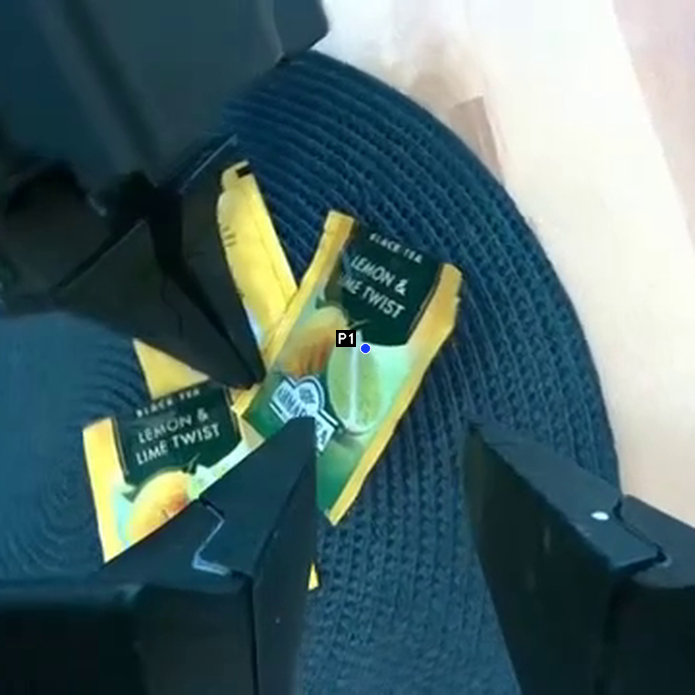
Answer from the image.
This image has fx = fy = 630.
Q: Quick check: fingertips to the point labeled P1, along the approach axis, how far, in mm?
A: 85 mm
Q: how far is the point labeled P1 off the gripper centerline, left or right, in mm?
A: 3 mm to the left
